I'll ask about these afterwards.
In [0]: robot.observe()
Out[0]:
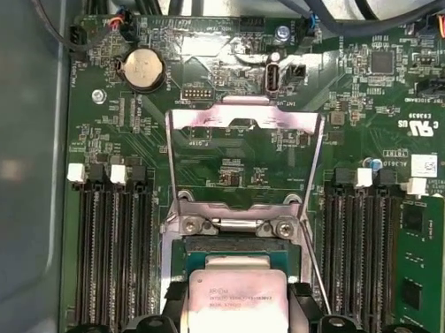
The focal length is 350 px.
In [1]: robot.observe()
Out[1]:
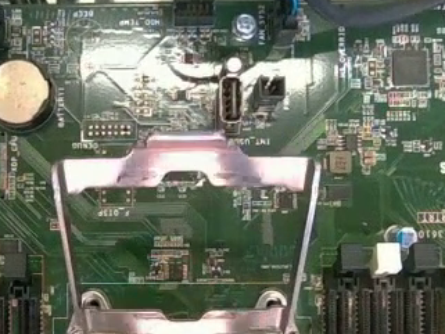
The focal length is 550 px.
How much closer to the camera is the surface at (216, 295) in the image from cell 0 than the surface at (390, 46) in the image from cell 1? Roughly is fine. 3 cm
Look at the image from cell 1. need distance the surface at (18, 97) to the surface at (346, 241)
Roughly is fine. about 11 cm
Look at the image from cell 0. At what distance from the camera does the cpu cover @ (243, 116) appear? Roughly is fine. about 13 cm
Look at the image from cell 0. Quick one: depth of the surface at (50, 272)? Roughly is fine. about 17 cm
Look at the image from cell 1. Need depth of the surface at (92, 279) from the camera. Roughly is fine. about 16 cm
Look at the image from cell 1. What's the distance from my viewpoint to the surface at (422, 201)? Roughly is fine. about 18 cm
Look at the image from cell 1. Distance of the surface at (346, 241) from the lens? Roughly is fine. about 17 cm
